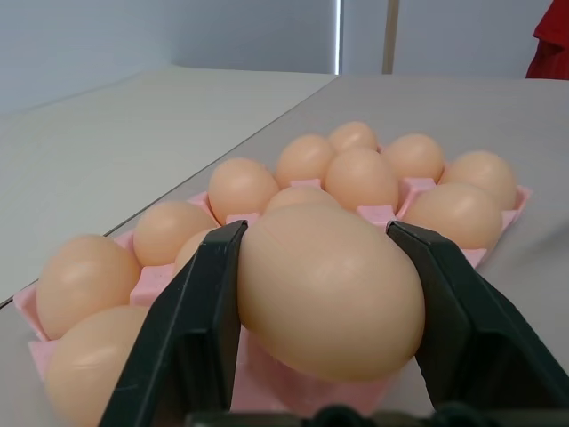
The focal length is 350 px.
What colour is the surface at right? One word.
Grey

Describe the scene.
A dark gripper holds a brown egg close to the camera. Behind it, more brown eggs sit in a pink carton on a flat, pale surface. A bit of something red shows at the top right.

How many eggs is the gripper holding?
Just one.

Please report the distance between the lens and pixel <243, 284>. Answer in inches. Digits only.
3.1

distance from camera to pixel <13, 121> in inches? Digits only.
18.7

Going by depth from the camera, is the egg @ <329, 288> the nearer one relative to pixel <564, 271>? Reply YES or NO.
YES.

